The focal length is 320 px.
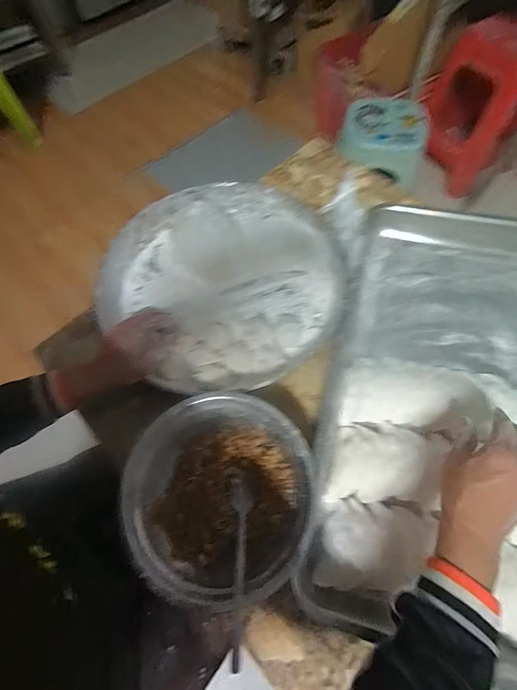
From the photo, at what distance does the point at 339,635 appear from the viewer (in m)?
0.363

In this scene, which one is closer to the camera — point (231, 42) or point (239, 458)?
point (239, 458)

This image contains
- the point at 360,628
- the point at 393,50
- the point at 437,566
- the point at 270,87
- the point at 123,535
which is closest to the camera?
the point at 437,566

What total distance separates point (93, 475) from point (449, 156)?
1.463m

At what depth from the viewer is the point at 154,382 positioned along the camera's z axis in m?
0.450

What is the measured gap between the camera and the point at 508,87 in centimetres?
105.2

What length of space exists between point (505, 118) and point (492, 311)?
1005 mm

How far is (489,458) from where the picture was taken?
309mm

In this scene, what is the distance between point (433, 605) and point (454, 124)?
1.864 m

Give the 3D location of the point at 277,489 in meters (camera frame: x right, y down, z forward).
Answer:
(0.024, 0.185, 0.413)

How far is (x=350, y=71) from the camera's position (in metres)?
1.156

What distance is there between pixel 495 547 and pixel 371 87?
1.445 metres

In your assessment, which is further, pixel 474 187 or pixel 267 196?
pixel 474 187

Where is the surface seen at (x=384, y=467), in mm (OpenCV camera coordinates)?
(162, 156, 414)

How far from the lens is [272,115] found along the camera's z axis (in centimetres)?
167.3

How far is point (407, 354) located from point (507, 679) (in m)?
0.358

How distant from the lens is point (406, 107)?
1.046 meters

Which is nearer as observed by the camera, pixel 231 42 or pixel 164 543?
pixel 164 543

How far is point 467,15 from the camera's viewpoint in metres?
1.148

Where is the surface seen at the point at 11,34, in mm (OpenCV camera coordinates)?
(-1114, -1399, 1458)

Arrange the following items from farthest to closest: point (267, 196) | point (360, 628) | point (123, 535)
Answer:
point (267, 196), point (123, 535), point (360, 628)

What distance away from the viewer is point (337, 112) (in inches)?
50.79

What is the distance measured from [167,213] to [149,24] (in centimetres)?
196.6
